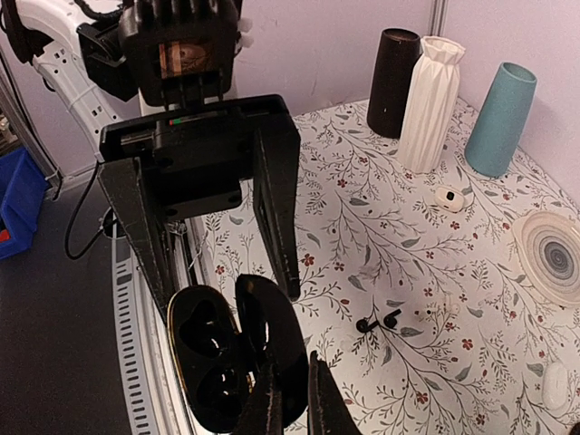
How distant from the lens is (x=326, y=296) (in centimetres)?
40.4

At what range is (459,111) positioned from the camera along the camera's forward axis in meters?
0.667

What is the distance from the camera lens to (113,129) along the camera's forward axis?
13.9cm

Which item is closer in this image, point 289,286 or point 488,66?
point 289,286

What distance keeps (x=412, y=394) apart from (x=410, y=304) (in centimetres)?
12.2

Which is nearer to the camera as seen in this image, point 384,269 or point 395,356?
point 395,356

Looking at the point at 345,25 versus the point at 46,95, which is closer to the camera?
the point at 46,95

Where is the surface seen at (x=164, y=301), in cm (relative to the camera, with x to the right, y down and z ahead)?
(-5.3, 3.6, 11.8)

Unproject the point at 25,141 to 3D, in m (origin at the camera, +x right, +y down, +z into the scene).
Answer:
(-0.574, -0.159, 0.484)

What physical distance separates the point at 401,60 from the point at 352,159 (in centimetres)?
20.7

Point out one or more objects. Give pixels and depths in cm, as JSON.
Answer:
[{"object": "open charging case", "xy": [209, 363], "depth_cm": 9.0}]

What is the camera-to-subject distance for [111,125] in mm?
141

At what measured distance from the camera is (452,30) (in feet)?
2.064

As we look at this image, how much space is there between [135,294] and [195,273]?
0.101m

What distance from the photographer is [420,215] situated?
0.478 metres

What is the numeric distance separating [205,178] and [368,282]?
30.7cm

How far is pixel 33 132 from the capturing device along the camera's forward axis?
496 millimetres

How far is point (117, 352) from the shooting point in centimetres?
36.0
